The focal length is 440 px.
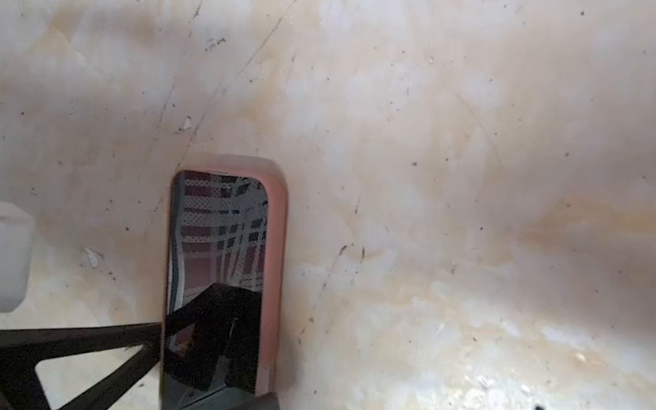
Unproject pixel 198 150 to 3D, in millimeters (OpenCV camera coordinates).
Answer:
(-68, -28, 259)

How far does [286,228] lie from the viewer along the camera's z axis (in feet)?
0.728

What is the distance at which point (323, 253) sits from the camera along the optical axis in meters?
0.209

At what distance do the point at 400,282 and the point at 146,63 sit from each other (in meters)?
0.202

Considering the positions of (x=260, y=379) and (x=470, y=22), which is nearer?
(x=470, y=22)

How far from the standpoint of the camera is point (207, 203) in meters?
0.245

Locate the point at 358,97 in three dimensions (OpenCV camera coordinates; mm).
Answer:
(15, -45, 197)

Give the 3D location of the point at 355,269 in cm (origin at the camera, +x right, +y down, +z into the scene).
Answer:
(1.4, 2.7, 19.8)

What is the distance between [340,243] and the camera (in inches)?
7.98

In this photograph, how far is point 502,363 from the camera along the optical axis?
0.519 ft

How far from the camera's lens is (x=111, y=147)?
30.6 centimetres

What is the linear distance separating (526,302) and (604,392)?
39 mm

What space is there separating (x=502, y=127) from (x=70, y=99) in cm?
29.6

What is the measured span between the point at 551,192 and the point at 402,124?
6.7 centimetres

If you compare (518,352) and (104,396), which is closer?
(518,352)

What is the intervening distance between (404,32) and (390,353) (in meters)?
0.130

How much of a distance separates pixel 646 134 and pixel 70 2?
357mm

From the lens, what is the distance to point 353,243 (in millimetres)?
198

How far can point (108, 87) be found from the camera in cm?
30.8

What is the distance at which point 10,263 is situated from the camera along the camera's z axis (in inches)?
6.04

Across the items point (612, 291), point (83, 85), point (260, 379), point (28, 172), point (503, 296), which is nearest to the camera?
point (612, 291)

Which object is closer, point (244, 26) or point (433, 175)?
point (433, 175)

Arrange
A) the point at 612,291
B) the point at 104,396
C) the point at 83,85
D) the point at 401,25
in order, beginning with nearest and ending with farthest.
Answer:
the point at 612,291 < the point at 401,25 < the point at 104,396 < the point at 83,85
